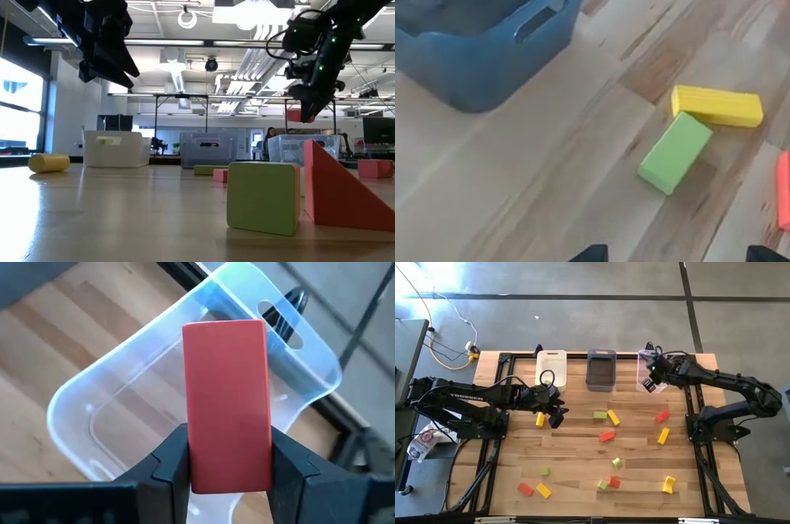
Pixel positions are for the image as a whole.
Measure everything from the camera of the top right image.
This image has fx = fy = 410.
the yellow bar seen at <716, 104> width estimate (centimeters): 2.8
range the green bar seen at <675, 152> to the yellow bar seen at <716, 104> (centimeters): 5.8
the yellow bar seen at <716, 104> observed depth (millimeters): 322
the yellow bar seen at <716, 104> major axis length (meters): 0.076
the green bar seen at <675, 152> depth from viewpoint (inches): 11.7
